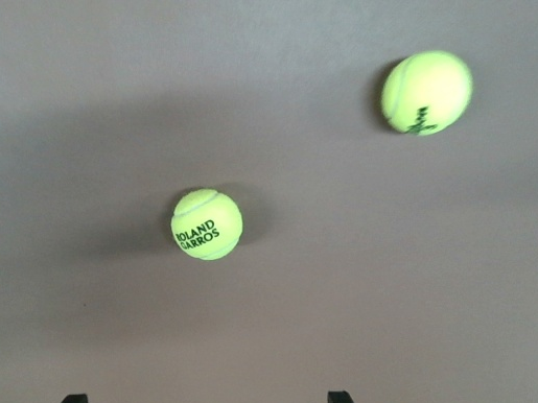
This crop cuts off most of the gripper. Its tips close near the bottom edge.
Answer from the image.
Operator: Ignoring left-right and up-down, how far ahead of the fingers along the tool axis is the ball at pixel [426, 93]? Tell me briefly.
Robot: 177 millimetres along the approach axis.
Operator: Work out how far left or right the ball at pixel [426, 93] is from the claw. Reply in plain English.
Robot: 166 millimetres right to line up with the ball at pixel [426, 93].
Operator: in gripper-cam coordinates, is the ball at pixel [426, 93] an up move or a down move? Answer in a sentence.
Robot: Nudge it up.
